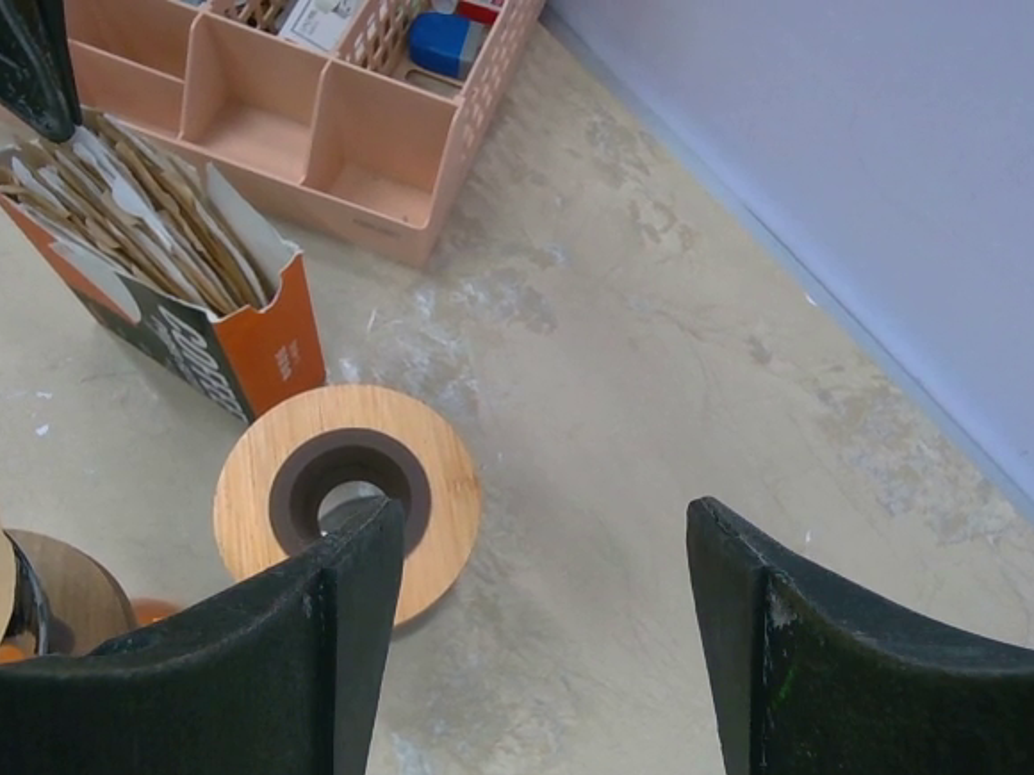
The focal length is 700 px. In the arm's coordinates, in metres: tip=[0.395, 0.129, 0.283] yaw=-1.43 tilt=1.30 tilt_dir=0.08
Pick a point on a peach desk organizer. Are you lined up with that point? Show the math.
Peach desk organizer: at (343, 150)
Where the gripper would land, going straight down: (461, 647)
Gap right in the picture ≈ -0.097 m
Gap up in the picture ≈ 0.324 m
Picture right, in the arm's axes = (cos(yaw), sin(yaw)) = (cos(-1.43), sin(-1.43)) = (0.140, -0.990)
Picture up, in the arm's axes = (-sin(yaw), cos(yaw)) = (0.990, 0.140)
Move = gap right * picture right + gap up * picture up = -0.097 * (0.140, -0.990) + 0.324 * (0.990, 0.140) = (0.307, 0.141) m
Goal = tip + move = (0.395, 0.129) + (0.307, 0.141) = (0.702, 0.270) m
Length of the move = sqrt(0.307^2 + 0.141^2) = 0.338 m
Lined up (within 0.02 m)? 0.338 >= 0.02, so no
